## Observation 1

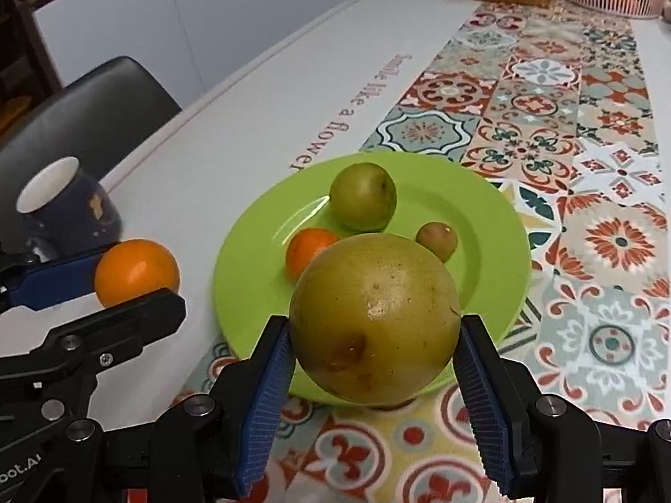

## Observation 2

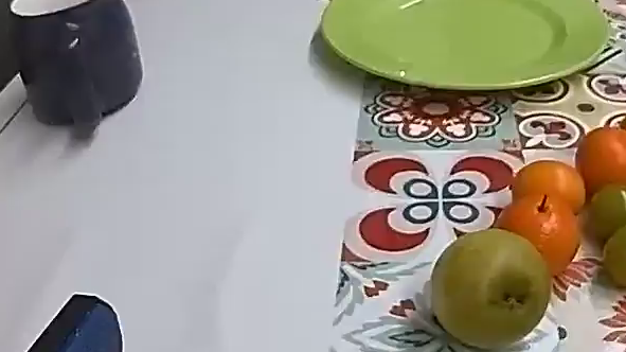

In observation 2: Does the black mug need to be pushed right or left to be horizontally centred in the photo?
right
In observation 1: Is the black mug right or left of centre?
left
